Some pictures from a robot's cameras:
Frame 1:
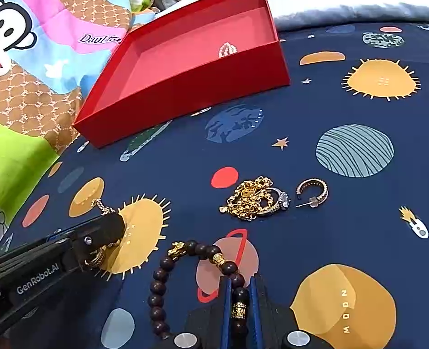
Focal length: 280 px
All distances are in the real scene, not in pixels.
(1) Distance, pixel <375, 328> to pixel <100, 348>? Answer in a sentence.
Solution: The real-world distance between pixel <375, 328> and pixel <100, 348> is approximately 0.145 m.
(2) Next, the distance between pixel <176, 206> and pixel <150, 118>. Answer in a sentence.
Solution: A straight line from pixel <176, 206> to pixel <150, 118> would be 0.136 m long.
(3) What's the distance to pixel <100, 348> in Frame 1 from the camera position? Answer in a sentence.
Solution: Pixel <100, 348> in Frame 1 appears at a camera distance of 0.130 m.
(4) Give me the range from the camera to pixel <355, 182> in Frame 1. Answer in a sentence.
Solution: The depth of pixel <355, 182> in Frame 1 is 0.143 m.
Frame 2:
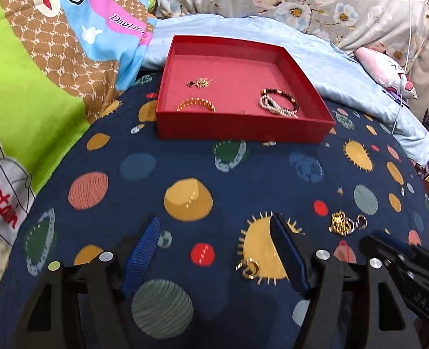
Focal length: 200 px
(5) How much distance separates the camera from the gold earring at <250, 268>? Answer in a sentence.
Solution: The camera is separated from the gold earring at <250, 268> by 0.150 m.
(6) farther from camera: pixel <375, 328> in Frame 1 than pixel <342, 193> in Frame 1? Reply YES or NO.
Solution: NO
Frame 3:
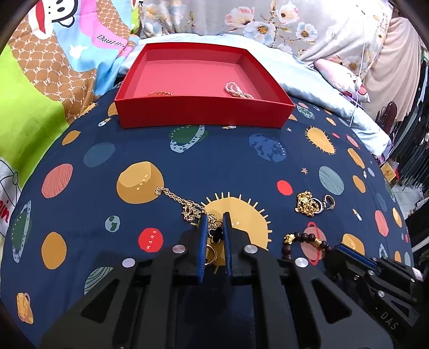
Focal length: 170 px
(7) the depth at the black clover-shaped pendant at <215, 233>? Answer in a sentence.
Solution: Along the camera's viewing axis, the black clover-shaped pendant at <215, 233> is 0.122 m out.
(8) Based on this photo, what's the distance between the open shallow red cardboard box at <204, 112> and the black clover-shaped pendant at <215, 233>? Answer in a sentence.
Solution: The distance of the open shallow red cardboard box at <204, 112> from the black clover-shaped pendant at <215, 233> is about 0.141 m.
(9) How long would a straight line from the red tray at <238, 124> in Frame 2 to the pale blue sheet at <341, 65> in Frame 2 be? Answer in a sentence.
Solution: distance from the red tray at <238, 124> in Frame 2 to the pale blue sheet at <341, 65> in Frame 2 is roughly 0.854 m
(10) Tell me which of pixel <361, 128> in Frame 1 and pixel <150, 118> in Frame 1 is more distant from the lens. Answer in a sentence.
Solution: Measured from the camera, the farther of pixel <361, 128> in Frame 1 and pixel <150, 118> in Frame 1 is pixel <150, 118> in Frame 1.
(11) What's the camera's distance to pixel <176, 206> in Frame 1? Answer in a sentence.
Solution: The depth of pixel <176, 206> in Frame 1 is 0.189 m.
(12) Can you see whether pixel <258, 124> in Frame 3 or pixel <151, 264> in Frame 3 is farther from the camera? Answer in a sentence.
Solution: Given pixel <258, 124> in Frame 3 and pixel <151, 264> in Frame 3, the farther one from the lens is pixel <258, 124> in Frame 3.
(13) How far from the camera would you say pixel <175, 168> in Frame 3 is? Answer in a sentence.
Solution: From where the picture was taken, pixel <175, 168> in Frame 3 is about 0.157 m away.
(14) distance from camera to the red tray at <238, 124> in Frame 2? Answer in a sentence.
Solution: In camera coordinates, the red tray at <238, 124> in Frame 2 has a depth of 0.226 m.
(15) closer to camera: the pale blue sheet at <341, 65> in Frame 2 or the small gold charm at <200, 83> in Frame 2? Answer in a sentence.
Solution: Comparing how far the pale blue sheet at <341, 65> in Frame 2 and the small gold charm at <200, 83> in Frame 2 are from the camera, the nearer is the small gold charm.
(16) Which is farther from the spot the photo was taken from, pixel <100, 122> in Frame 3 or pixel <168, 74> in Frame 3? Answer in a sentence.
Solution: For pixel <100, 122> in Frame 3 versus pixel <168, 74> in Frame 3, the deeper object is pixel <168, 74> in Frame 3.
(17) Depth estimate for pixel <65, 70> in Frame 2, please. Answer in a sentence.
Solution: From the lens, pixel <65, 70> in Frame 2 is about 0.208 m away.
